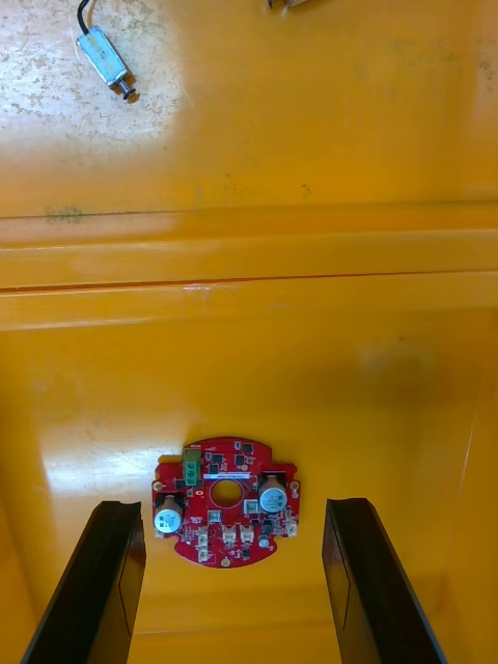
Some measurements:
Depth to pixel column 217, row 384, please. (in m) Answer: 0.234
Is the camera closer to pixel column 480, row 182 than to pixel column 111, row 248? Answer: No.
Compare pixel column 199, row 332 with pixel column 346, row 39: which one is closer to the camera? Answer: pixel column 346, row 39
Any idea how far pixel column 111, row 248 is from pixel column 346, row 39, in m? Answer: 0.140
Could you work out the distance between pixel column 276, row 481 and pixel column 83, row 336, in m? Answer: 0.139
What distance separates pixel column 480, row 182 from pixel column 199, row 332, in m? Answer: 0.162
